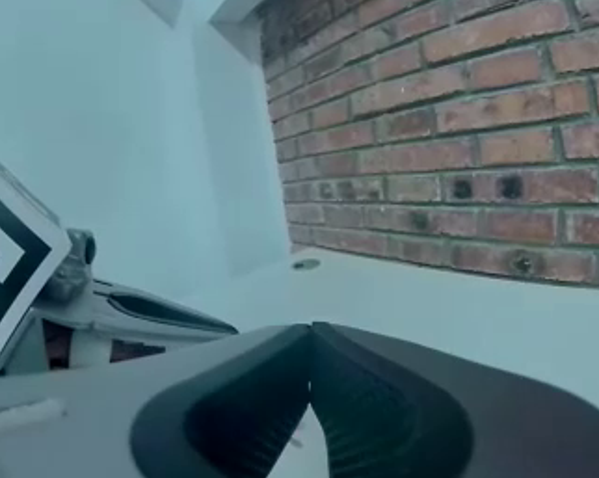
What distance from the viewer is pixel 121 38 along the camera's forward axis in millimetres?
571

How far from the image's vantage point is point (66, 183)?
1.845 ft

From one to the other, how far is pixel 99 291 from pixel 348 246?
0.537m

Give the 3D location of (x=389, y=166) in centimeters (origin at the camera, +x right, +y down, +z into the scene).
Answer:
(17.0, -13.4, 49.8)

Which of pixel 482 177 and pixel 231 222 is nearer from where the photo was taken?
pixel 482 177

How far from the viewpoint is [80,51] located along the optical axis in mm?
516

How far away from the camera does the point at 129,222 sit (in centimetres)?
66.7

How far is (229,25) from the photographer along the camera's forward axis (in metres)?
0.628

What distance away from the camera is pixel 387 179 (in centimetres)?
51.0

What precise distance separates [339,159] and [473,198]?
292 millimetres

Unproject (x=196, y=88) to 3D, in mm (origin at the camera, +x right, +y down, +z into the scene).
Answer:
(-266, -371, 623)

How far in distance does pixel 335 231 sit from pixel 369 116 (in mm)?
278

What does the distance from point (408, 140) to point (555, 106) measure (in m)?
0.241

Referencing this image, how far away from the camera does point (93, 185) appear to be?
602 millimetres

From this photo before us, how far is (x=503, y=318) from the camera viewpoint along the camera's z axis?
12.09 inches

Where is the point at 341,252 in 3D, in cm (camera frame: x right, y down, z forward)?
(9.9, 3.2, 66.8)

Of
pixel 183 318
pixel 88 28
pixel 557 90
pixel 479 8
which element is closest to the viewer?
pixel 183 318

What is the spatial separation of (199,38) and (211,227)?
50.4 centimetres

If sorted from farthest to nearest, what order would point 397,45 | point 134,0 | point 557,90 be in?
point 134,0 → point 397,45 → point 557,90

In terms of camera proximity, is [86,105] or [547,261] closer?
[547,261]

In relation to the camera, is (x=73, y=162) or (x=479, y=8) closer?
(x=479, y=8)

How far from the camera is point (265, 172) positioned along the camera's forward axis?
29.75 inches

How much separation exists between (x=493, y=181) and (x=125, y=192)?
79.1 cm
